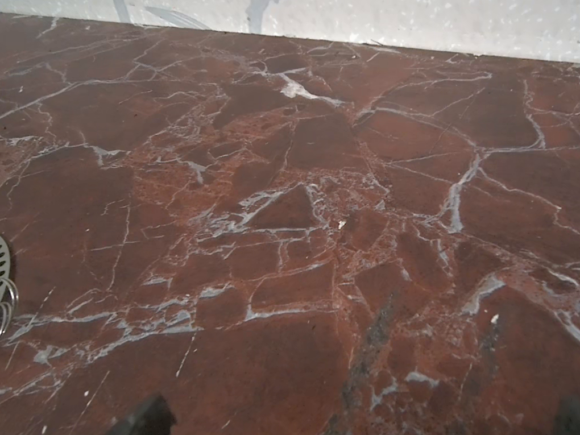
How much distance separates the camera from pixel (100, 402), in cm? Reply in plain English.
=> I'd say 20.0cm.
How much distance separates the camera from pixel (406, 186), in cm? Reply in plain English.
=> I'd say 25.4cm.
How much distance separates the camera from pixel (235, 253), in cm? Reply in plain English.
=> I'd say 24.3cm.
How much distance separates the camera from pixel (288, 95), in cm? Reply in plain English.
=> I'd say 35.3cm.
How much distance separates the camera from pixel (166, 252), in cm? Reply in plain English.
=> I'd say 25.3cm.
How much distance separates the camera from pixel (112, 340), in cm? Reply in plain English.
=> I'd say 22.1cm.
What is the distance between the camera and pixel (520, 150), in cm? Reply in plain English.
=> Looks like 25.7cm.
